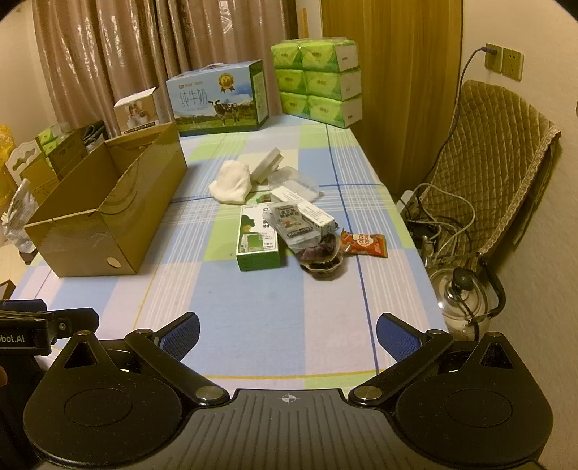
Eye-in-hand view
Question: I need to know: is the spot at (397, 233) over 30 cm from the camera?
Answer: Yes.

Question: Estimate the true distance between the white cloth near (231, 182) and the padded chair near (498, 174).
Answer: 68.9 cm.

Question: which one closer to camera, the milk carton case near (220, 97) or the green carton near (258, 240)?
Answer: The green carton.

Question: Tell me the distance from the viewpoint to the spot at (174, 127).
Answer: 52.4 cm.

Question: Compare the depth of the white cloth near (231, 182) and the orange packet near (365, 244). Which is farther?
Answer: The white cloth.

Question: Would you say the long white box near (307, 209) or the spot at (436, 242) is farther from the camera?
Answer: The spot at (436, 242).

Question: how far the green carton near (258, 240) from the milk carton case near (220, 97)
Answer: 54.0 cm.

